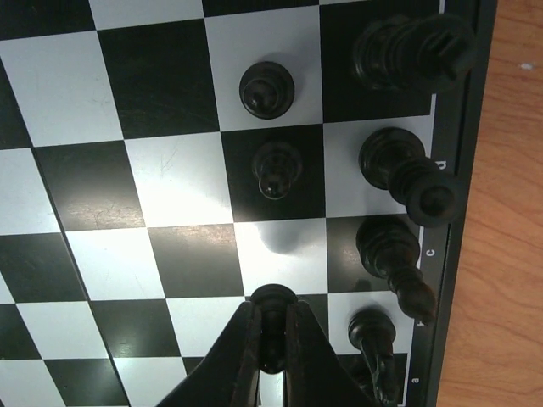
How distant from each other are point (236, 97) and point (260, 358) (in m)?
0.073

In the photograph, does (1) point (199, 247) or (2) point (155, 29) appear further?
(1) point (199, 247)

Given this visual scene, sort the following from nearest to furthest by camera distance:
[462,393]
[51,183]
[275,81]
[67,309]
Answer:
[275,81], [51,183], [67,309], [462,393]

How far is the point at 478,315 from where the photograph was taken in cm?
14.6

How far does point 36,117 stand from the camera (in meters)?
0.105

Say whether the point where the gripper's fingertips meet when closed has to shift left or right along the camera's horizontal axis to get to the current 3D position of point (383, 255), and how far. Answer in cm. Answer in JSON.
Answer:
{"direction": "right", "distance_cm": 3.4}

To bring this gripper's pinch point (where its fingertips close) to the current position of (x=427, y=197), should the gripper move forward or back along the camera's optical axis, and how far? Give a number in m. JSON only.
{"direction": "back", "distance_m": 0.027}

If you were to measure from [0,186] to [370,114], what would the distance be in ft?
0.419

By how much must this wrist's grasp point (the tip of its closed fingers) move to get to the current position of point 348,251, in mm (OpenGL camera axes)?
(26, 17, -22)

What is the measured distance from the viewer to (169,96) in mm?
100

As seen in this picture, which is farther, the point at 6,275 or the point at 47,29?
the point at 6,275

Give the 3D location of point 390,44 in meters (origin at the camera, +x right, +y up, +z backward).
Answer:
(0.024, 0.033, -0.068)

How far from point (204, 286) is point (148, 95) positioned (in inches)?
2.78

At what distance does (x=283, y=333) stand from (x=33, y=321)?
118 mm

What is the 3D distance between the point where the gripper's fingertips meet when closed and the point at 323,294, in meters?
0.035

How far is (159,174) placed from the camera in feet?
0.361

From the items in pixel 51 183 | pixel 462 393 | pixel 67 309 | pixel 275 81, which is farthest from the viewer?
pixel 462 393

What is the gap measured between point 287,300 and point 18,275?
0.111 metres

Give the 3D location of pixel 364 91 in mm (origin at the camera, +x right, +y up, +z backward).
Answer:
(27, 33, -96)

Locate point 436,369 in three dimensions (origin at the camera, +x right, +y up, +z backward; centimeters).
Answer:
(6.9, -7.0, -13.8)

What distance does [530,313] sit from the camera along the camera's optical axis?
0.144m

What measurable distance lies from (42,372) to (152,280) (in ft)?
0.266

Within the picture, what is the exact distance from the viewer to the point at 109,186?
0.370 ft

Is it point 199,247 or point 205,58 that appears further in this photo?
point 199,247

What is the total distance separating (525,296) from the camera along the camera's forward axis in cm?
14.1

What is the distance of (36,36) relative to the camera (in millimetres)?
96

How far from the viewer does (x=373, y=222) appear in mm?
113
